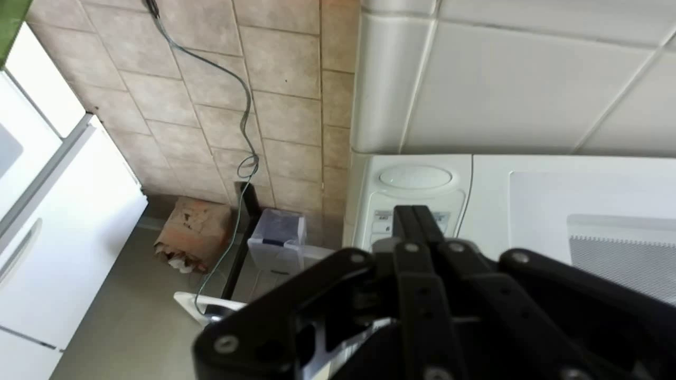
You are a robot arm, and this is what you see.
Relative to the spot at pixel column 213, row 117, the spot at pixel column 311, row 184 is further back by 0.30 m.
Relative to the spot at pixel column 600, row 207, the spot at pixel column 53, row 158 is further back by 1.55 m.
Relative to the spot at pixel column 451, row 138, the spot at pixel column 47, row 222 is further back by 1.47 m.
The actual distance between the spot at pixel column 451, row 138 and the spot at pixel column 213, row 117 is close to 1.67 m.
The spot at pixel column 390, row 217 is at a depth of 0.33 m.
